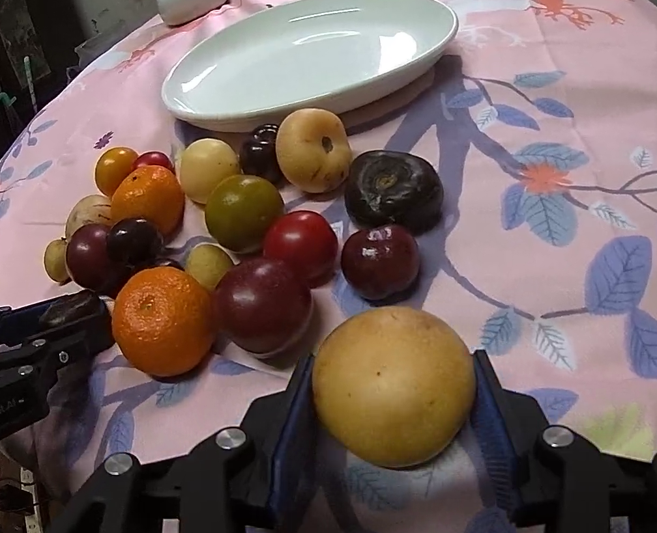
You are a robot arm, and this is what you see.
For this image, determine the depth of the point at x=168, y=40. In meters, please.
0.527
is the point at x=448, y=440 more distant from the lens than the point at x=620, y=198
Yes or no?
No.
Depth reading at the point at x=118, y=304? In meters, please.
0.153
